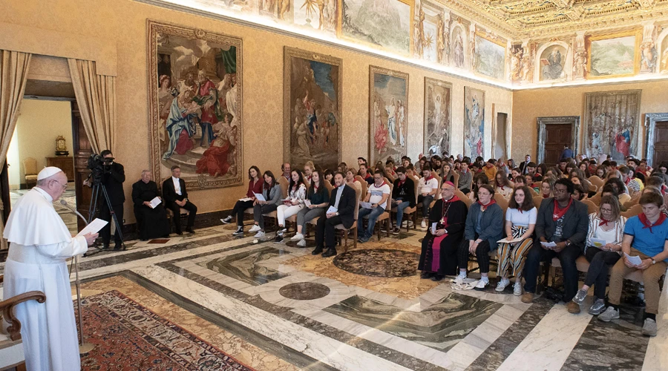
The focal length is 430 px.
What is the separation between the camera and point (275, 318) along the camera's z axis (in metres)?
4.75

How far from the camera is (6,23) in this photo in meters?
6.80

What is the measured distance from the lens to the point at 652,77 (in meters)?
19.0

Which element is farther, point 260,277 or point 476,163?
point 476,163

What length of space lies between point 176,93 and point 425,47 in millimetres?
10489

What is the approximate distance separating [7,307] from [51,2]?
21.5ft

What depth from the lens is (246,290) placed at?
18.6 ft

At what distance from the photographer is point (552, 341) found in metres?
4.19

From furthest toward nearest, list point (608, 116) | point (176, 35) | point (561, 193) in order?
point (608, 116) > point (176, 35) > point (561, 193)

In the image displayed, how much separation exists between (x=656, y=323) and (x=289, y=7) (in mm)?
10185

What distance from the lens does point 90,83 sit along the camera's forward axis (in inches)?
307

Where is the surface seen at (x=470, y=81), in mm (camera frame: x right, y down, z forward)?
(6057, -4637, 19172)

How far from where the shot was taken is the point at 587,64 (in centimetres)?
2041

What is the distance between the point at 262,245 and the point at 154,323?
11.5 ft

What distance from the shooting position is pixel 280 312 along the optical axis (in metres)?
4.92

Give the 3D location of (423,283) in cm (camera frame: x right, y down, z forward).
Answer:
(123, 135, 594)

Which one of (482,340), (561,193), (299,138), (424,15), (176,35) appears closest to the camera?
(482,340)

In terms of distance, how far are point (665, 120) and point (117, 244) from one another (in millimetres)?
21959

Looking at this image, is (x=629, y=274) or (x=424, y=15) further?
(x=424, y=15)

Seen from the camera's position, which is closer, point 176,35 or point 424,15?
point 176,35

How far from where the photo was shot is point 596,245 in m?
5.05

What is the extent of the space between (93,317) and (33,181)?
14.4 m

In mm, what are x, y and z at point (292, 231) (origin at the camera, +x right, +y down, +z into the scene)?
(-912, 1009, 9375)
